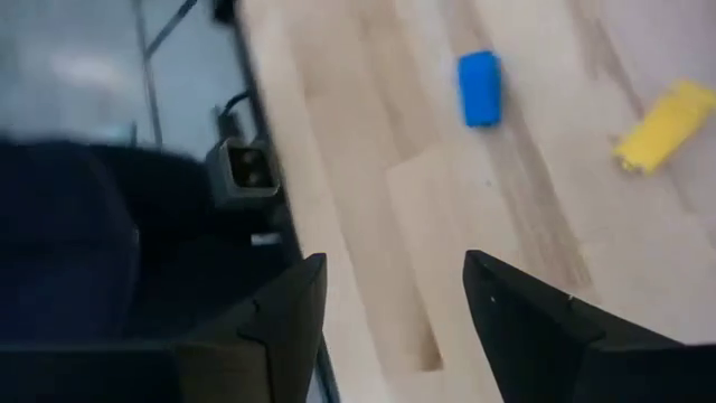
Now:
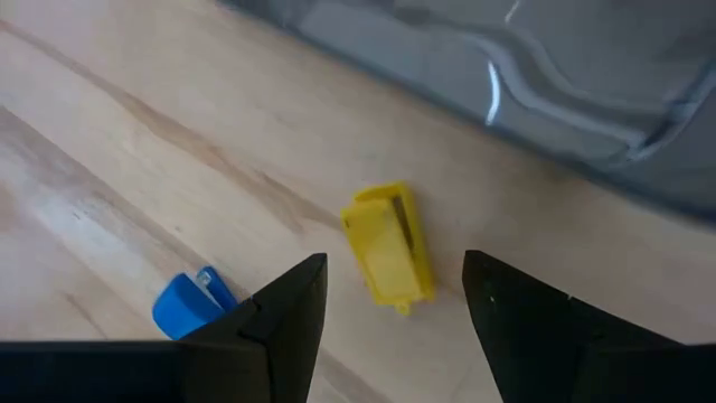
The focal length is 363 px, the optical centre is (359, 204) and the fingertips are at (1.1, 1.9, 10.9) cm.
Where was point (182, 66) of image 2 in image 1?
out of view
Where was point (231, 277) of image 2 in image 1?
[508, 73]
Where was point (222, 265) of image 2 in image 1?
[507, 63]
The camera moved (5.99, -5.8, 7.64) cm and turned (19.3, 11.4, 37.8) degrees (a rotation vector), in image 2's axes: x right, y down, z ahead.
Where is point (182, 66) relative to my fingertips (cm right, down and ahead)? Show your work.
Match in image 1: out of view, so can't triangulate
Depth by eye ≈ 16.3 cm
Right of the camera = (x − centre x) × depth ÷ focal length = (182 − 359) × 16.3 ÷ 363 = -7.9 cm
Down from the camera = (y − centre y) × depth ÷ focal length = (66 − 204) × 16.3 ÷ 363 = -6.2 cm
Offset = (right, down, depth) − fingertips = (-7.9, -6.2, 16.3) − (1.1, 1.9, 10.9) = (-9.0, -8.1, 5.4) cm
Is that point where the fingertips would close? no
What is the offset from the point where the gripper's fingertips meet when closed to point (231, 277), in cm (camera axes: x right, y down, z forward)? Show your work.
Match in image 1: (508, 73)
Lens distortion: small
Without the rotation = (508, 73) rotated by (-19.3, -11.4, -37.8) degrees = (364, 162)
Disparity in x = 364 − 231 = 133 px
Pixels from centre = 364 − 359 = 5 px
Depth = (focal length × move right − pixels from centre × move ahead) ÷ disparity = (363 × 5.99 − 5 × 7.64) ÷ 133 = (2174.37 − 38.2) ÷ 133 = 2136.17 ÷ 133 = 16.1 cm
Right of the camera = (x − centre x) × depth ÷ focal length = (231 − 359) × 16.1 ÷ 363 = -5.7 cm
Down from the camera = (y − centre y) × depth ÷ focal length = (277 − 204) × 16.1 ÷ 363 = 3.2 cm
Offset = (right, down, depth) − fingertips = (-5.7, 3.2, 16.1) − (1.1, 1.9, 10.9) = (-6.8, 1.3, 5.2) cm
Is that point where the fingertips would close? no
